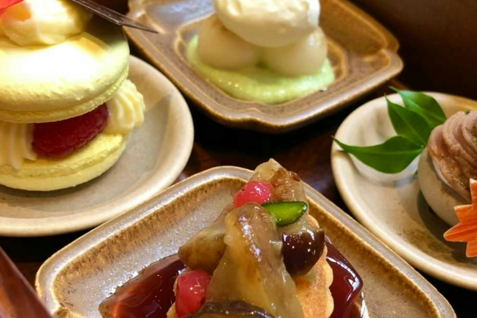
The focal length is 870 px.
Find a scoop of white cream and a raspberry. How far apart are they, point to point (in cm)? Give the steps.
Scoop of white cream: pixel (268, 2), depth ≈ 28.9 cm
Raspberry: pixel (69, 132), depth ≈ 24.6 cm
Difference across the image ≈ 7.3 cm
Depth difference = 28.9 − 24.6 = 4.3 cm
Distance = √(difference across the image² + depth difference²) = √(7.3² + 4.3²) = 8.5 cm
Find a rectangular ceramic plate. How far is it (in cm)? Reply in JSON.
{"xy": [196, 1], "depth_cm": 32.7}
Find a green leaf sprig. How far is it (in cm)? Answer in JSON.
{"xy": [407, 132], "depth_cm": 28.3}
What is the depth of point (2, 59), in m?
0.230
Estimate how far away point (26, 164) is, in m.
0.245
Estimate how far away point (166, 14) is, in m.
0.317
